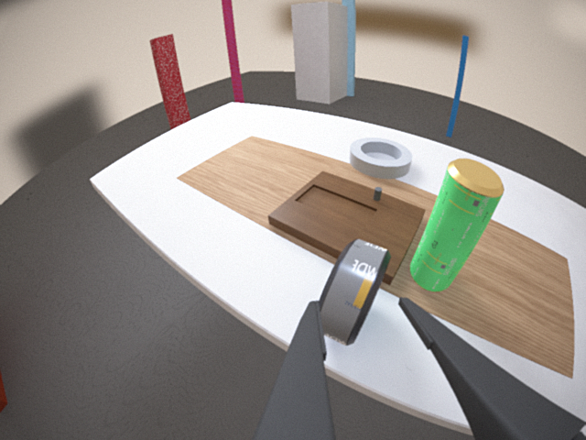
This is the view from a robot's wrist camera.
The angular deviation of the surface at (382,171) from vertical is 0°.
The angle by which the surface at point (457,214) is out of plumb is 0°.
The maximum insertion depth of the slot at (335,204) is 0.5 cm.
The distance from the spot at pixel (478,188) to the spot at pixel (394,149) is 31.4 cm.
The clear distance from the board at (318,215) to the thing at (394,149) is 5.2 cm.
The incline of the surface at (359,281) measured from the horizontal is 21°.
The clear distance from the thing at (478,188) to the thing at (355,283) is 4.2 cm.
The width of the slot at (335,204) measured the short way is 4.6 cm.
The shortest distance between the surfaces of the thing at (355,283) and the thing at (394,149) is 20.4 cm.
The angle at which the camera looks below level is 42°.
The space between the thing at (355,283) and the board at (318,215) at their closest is 1.6 cm.
